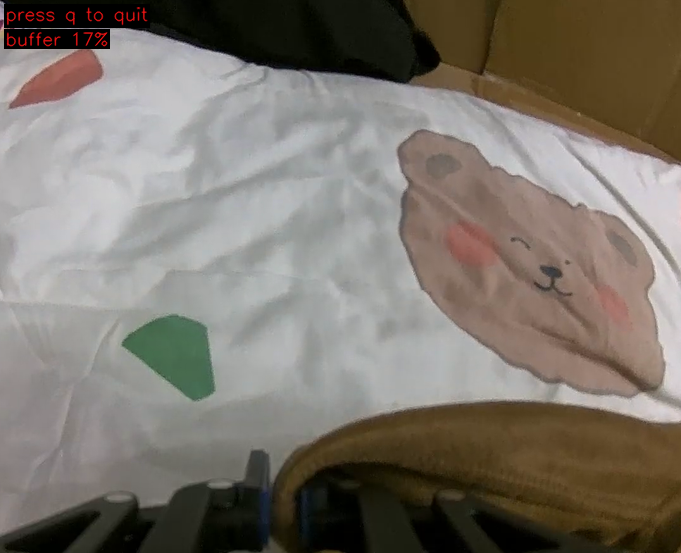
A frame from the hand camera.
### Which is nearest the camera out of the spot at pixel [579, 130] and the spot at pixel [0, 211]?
the spot at pixel [0, 211]

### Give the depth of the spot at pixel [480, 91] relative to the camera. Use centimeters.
46.3 cm

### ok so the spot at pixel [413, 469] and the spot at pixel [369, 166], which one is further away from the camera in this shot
the spot at pixel [369, 166]

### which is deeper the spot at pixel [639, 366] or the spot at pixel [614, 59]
the spot at pixel [614, 59]

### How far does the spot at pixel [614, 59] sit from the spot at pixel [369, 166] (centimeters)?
34.7 cm

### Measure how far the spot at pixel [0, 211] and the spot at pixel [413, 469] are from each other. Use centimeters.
28.2 cm

